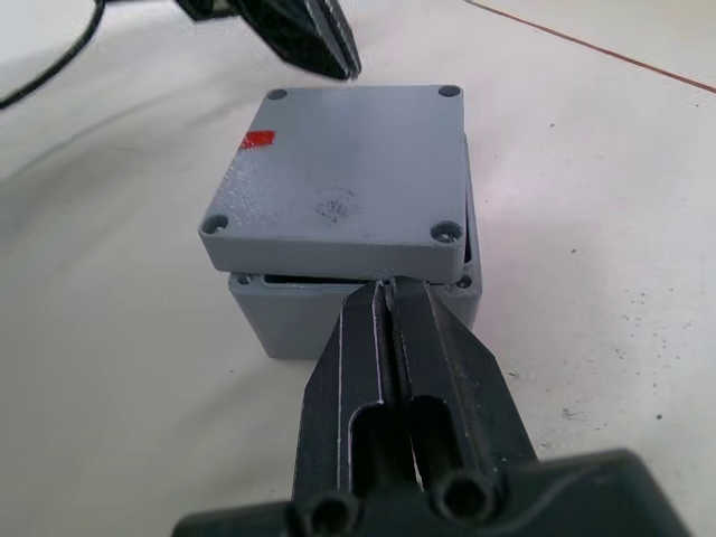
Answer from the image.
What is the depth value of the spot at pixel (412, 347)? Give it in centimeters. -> 7.1 centimeters.
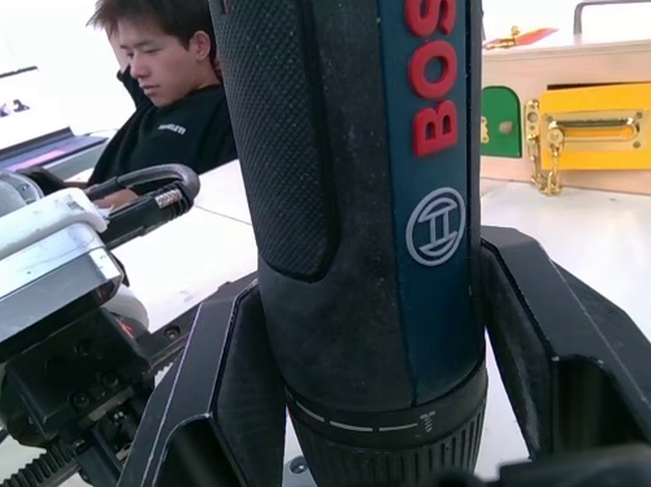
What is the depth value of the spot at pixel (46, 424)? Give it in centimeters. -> 15.1 centimeters.
